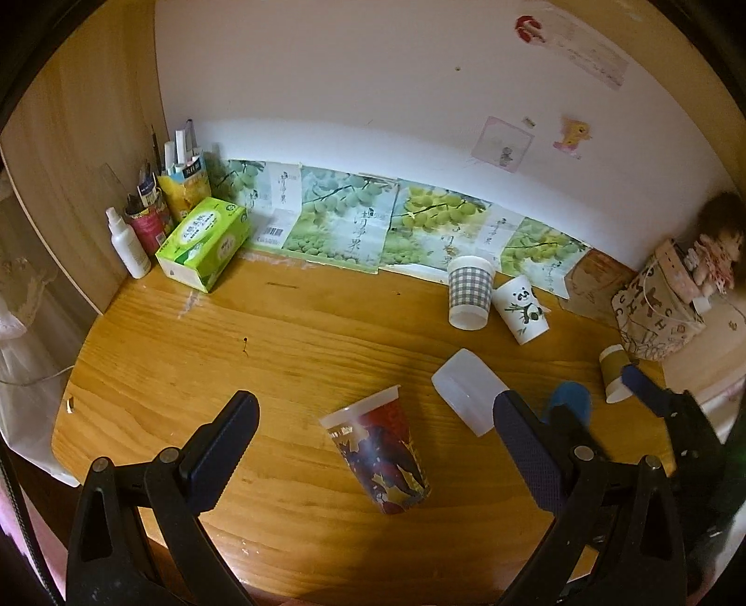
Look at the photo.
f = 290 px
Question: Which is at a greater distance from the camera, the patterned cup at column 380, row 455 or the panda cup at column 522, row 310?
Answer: the panda cup

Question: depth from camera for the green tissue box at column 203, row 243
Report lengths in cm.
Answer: approx. 32.2cm

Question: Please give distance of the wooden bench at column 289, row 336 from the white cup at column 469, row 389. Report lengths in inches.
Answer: approx. 8.6in

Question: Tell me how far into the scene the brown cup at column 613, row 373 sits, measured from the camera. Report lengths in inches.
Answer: approx. 13.0in

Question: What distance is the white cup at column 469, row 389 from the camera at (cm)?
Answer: approx. 28.6cm

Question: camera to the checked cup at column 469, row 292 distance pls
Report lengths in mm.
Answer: approx. 350mm

